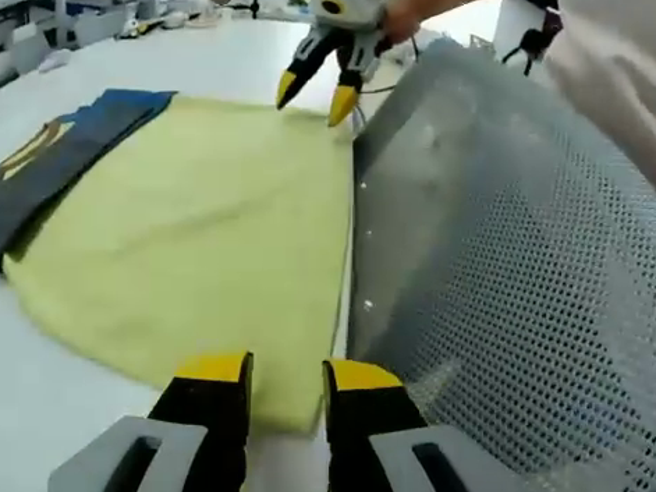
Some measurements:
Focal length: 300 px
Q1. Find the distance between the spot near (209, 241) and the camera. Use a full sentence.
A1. The spot near (209, 241) is at a depth of 19.1 cm.

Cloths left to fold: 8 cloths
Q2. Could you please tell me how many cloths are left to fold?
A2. There are 8 cloths left to fold.

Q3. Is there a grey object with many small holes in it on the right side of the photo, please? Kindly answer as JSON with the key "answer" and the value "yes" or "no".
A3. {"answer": "yes"}

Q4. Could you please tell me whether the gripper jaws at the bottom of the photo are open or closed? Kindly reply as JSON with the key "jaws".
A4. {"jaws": "open"}

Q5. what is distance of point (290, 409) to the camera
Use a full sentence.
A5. The depth of point (290, 409) is 13.1 cm.

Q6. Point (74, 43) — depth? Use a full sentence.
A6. From where the picture was taken, point (74, 43) is about 129.9 cm away.

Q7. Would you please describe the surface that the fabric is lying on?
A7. The fabric is lying on a white tabletop.

